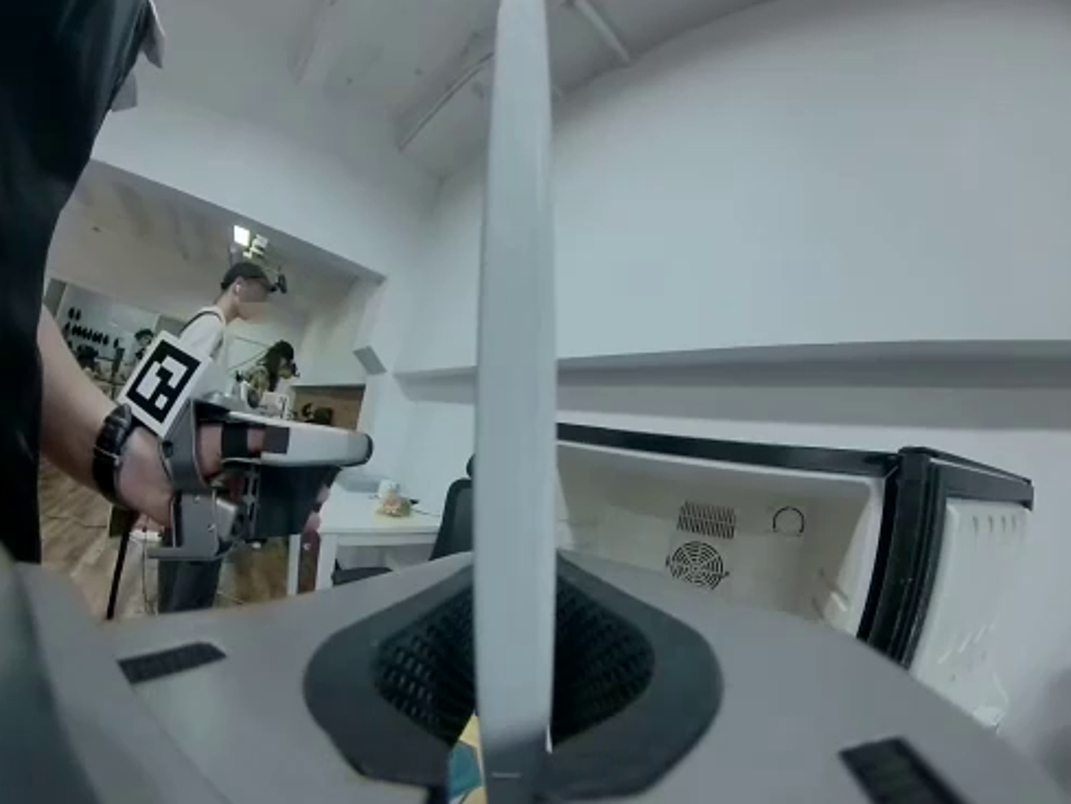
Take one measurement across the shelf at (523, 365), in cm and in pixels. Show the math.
Real size ≈ 1.6 cm
Edges: (479, 365), (558, 366)
Size in the image = √((558 - 479)² + (366 - 365)²) = 79 px
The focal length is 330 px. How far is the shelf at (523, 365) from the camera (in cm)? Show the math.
Distance from the camera = focal length · real size / size in the image = 330 · 1.6 / 79 = 6.7 cm
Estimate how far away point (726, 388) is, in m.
0.774
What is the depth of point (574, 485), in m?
0.481
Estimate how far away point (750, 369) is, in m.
0.738
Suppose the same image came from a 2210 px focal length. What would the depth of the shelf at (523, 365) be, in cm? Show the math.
Distance from the camera = focal length · real size / size in the image = 2210 · 1.6 / 79 = 44.8 cm
